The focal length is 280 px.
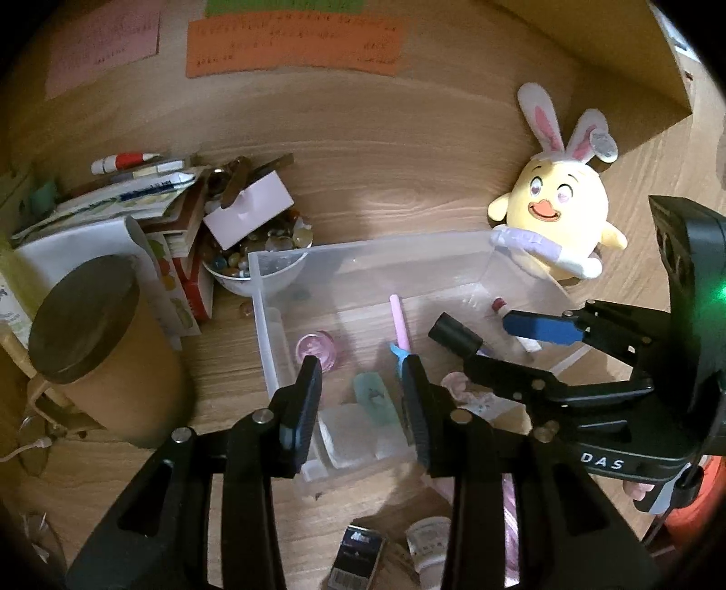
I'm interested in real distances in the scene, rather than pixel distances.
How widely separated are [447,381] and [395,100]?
0.284 meters

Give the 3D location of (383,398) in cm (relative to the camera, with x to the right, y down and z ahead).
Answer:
(1.5, 7.4, 18.9)

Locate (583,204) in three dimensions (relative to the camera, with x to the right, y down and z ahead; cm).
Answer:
(27.5, -11.2, 25.4)

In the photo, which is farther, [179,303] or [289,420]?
[179,303]

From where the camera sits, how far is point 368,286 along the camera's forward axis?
0.848ft

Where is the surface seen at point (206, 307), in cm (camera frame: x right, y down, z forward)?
(-13.9, 1.2, 22.0)

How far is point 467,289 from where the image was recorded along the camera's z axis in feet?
1.028

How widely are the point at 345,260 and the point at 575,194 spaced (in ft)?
0.973

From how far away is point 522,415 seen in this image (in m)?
0.200

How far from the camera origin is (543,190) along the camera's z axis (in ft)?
0.943

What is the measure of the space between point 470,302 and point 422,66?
27.3 cm

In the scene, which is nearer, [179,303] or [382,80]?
[179,303]

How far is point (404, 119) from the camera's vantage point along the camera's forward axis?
265 millimetres

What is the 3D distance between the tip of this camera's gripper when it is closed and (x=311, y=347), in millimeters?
95

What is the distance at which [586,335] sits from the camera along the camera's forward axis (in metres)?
0.136

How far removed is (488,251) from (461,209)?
11.9 centimetres

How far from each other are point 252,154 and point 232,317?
6.41 inches

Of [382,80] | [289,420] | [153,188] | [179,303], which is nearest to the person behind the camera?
[289,420]

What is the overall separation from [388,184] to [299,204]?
0.109 meters

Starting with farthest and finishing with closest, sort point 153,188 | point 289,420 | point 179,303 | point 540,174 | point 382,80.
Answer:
point 540,174 > point 382,80 > point 179,303 > point 153,188 > point 289,420

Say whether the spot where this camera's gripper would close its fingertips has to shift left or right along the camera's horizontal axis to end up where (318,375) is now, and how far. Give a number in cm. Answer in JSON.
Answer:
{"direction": "left", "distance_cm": 1.8}

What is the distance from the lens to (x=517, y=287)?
0.269 m

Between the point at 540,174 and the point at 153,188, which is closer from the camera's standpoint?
the point at 153,188

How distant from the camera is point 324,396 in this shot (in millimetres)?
202

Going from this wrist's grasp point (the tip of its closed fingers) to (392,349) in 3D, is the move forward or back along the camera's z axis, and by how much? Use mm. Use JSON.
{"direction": "forward", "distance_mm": 99}

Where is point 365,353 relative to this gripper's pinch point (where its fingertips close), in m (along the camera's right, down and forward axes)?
(0.003, 0.016, 0.106)

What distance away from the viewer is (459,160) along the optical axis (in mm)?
322
